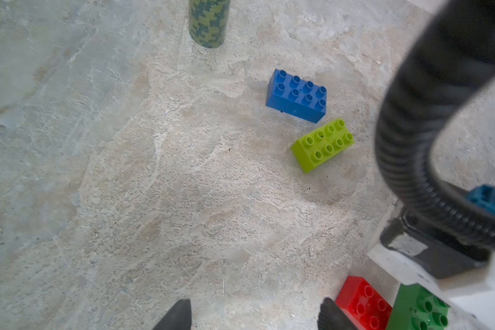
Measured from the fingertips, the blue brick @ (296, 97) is 185mm away.
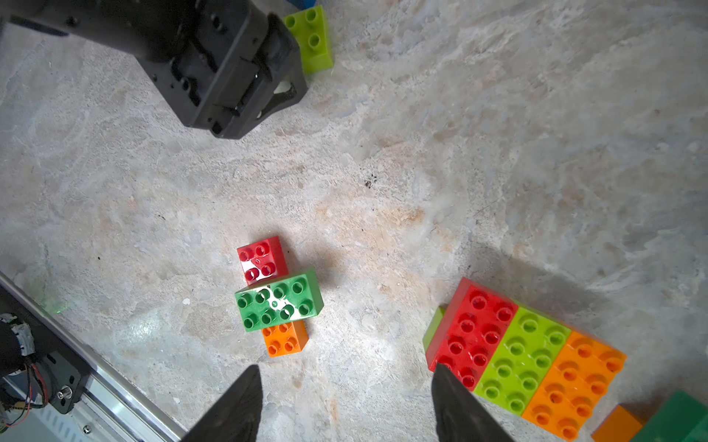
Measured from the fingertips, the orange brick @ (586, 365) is 160mm away.
